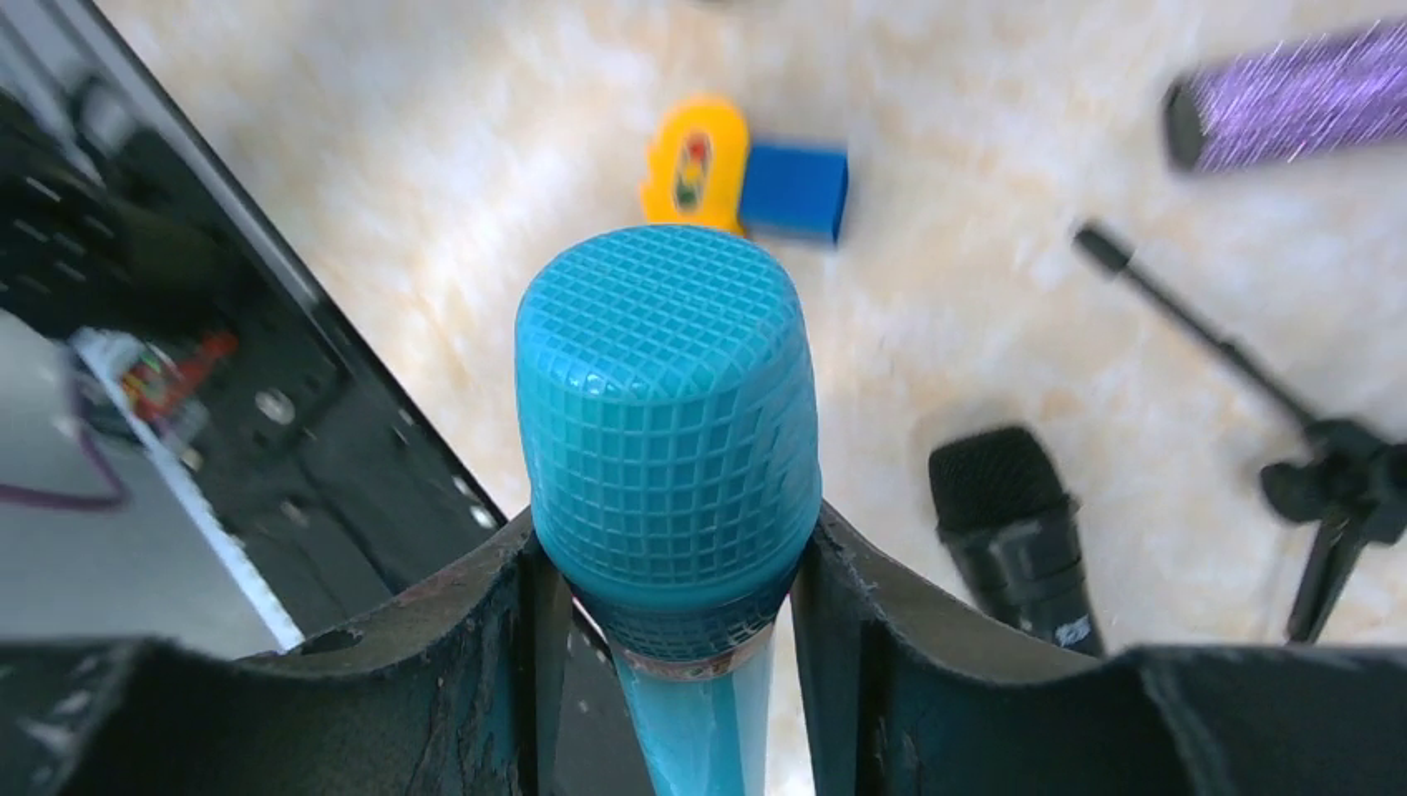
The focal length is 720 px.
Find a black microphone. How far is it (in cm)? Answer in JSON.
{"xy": [1009, 534], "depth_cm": 23.9}
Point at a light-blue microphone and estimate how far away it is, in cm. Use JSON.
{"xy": [661, 357], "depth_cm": 8.5}
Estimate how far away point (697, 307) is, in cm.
9.1
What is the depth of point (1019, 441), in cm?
25.1
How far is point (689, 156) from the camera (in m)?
0.289
